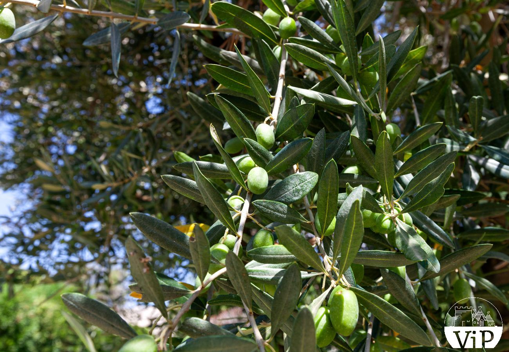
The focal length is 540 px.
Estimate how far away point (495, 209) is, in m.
0.525
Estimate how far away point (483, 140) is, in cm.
49.5
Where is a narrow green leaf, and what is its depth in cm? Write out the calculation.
Pixel: (144, 274)
Opposite edges: (127, 238), (165, 316)
Size in the image = sqrt((165 - 127)^2 + (316 - 238)^2) = 87 px
Actual size ≈ 4.7 cm
Distance = focal length * actual size / size in the image = 540 * 4.7 / 87 = 29.2 cm
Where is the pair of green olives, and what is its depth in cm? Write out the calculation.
Pixel: (336, 316)
Opposite edges: (318, 346), (351, 291)
Size in the image = sqrt((351 - 318)^2 + (346 - 291)^2) = 64 px
Actual size ≈ 3.7 cm
Distance = focal length * actual size / size in the image = 540 * 3.7 / 64 = 31.2 cm
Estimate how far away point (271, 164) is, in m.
0.349
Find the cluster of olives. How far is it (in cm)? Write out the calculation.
Pixel: (249, 163)
Opposite edges: (253, 193), (260, 123)
Size in the image = sqrt((260 - 253)^2 + (193 - 123)^2) = 70 px
Actual size ≈ 4.7 cm
Distance = focal length * actual size / size in the image = 540 * 4.7 / 70 = 36.3 cm
